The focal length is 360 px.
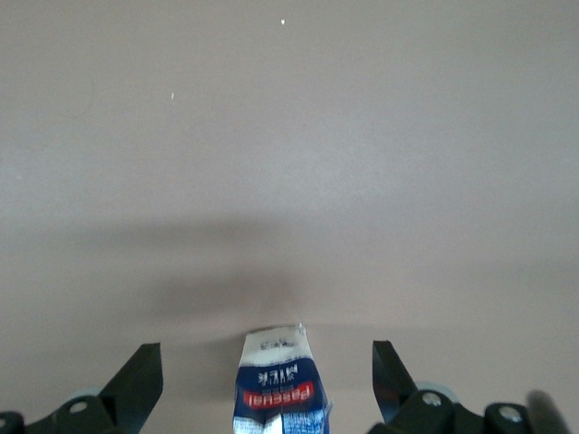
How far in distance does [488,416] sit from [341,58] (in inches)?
15.99

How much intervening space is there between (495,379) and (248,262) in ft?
1.147

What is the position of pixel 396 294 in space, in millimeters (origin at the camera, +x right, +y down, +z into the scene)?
(133, 96, 441)

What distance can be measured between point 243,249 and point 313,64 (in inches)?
9.29

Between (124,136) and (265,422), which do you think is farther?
(124,136)

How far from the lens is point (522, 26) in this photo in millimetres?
426

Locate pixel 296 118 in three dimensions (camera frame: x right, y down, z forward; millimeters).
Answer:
(8, -117, 425)

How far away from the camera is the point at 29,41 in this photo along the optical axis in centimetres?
41.0

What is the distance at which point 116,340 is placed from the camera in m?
0.433

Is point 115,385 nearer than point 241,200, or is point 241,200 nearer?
point 115,385

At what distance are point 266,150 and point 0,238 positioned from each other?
33.4cm

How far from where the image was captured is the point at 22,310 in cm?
42.6

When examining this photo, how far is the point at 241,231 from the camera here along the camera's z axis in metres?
0.430

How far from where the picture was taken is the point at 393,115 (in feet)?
1.404

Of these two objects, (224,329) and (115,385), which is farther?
(224,329)

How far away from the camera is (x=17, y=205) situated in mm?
420

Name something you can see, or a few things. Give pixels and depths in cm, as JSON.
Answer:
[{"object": "carton", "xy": [281, 387], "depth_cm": 28.3}]

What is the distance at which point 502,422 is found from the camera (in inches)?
3.60
